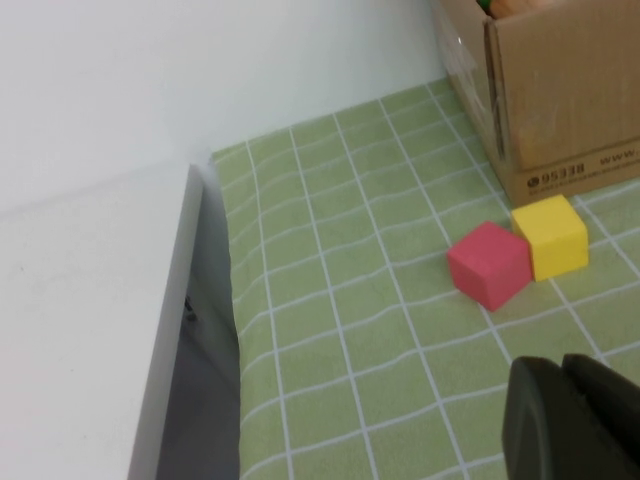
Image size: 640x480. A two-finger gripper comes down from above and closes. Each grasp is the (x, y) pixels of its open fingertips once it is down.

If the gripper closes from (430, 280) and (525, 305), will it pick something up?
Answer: Yes

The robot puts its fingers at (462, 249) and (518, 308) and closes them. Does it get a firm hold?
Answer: Yes

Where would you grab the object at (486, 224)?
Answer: [[429, 278], [542, 297]]

